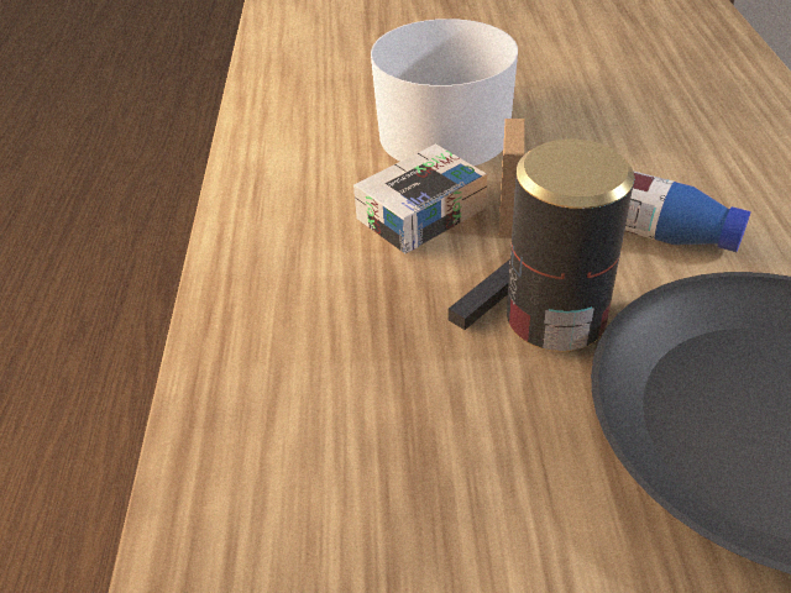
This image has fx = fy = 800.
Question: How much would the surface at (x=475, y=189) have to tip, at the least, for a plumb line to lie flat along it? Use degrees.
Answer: approximately 1°

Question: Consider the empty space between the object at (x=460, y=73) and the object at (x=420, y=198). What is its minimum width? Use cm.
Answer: approximately 1 cm

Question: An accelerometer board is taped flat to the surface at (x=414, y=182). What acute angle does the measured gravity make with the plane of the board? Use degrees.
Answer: approximately 90°

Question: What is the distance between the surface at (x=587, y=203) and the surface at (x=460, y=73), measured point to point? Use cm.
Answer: approximately 34 cm

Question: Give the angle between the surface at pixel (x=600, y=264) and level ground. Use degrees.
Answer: approximately 90°

